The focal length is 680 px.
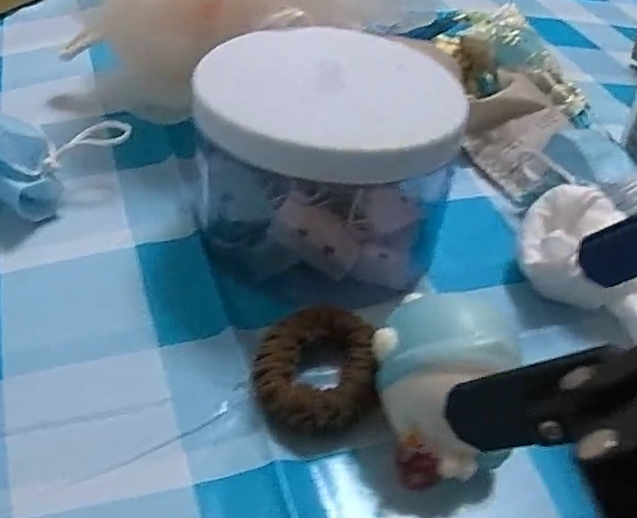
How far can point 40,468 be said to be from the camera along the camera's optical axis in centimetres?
19.2

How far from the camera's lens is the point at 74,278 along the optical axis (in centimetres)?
25.6

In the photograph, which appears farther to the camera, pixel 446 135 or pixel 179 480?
pixel 446 135

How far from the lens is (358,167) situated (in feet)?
0.695

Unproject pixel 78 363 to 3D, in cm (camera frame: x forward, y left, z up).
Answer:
(22.5, 8.4, -3.5)

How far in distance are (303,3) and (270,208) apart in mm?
109

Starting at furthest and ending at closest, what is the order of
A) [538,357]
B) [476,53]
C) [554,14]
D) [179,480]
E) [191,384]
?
[554,14] → [476,53] → [538,357] → [191,384] → [179,480]

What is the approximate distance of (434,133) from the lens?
0.222 m

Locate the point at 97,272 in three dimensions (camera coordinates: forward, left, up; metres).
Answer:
(0.260, 0.087, -0.004)

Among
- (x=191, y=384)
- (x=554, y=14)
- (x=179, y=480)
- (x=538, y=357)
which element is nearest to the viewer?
(x=179, y=480)

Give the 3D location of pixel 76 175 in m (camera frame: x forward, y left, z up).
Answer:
(0.308, 0.113, 0.043)

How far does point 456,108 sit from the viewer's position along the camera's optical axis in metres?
0.238

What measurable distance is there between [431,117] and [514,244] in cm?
9.3

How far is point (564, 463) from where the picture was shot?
0.705 feet

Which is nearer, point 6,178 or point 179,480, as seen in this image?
point 179,480

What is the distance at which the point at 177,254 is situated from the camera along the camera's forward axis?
27.0 cm

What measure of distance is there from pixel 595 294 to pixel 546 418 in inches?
5.42

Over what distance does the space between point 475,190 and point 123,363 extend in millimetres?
189

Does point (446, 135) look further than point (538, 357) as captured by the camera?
No

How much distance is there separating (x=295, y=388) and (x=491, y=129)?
0.196m

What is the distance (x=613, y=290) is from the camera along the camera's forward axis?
9.97 inches

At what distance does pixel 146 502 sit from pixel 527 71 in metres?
0.314

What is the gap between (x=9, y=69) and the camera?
39.6 centimetres
